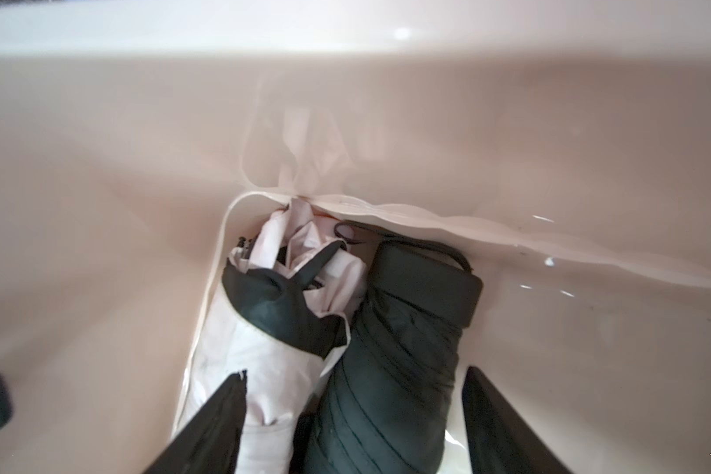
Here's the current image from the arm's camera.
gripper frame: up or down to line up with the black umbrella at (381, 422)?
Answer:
Down
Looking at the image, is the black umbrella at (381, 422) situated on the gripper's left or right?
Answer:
Right
